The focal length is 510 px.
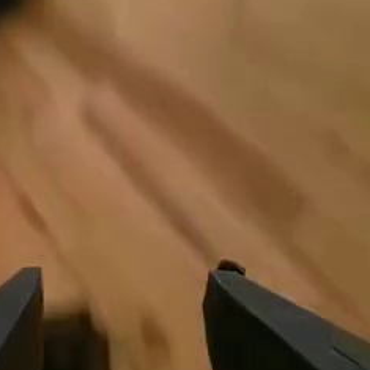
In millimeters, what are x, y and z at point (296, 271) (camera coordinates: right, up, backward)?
(73, -59, -367)

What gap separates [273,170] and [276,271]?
76 millimetres

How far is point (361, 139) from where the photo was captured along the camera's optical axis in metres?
0.383

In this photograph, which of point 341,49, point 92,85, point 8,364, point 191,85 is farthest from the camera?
point 92,85

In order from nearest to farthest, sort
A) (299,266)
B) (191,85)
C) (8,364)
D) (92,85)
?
(8,364)
(299,266)
(191,85)
(92,85)

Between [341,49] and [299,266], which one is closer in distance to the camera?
[299,266]

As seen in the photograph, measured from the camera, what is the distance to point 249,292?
0.095m

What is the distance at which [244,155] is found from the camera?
41.3cm

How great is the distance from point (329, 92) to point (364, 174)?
0.069 metres

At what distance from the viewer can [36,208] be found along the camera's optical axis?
1.558ft

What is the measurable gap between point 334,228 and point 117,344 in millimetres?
180

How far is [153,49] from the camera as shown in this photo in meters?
0.486

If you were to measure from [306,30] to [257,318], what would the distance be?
38.3 cm

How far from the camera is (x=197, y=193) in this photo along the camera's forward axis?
41.6 cm

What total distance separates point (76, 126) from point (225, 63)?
0.152 meters

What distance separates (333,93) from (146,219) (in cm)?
16.8

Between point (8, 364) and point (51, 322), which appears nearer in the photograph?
point (8, 364)

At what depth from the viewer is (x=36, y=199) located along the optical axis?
1.571 ft

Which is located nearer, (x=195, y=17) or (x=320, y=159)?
(x=320, y=159)

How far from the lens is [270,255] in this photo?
0.378m

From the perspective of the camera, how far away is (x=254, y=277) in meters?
0.376

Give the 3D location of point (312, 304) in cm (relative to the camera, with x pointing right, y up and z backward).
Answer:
(8.1, -7.9, -35.7)

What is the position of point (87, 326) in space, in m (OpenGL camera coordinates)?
(-0.080, -0.117, -0.410)
